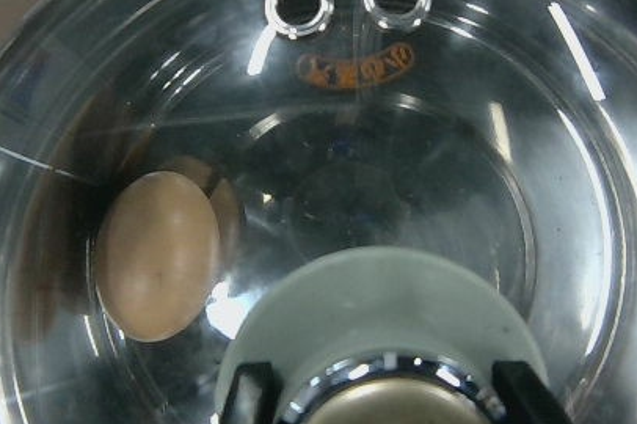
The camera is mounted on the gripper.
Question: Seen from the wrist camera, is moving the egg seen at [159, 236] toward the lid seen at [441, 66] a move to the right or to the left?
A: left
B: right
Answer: B

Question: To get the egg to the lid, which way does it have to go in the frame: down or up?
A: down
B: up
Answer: B

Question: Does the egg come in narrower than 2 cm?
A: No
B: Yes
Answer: A

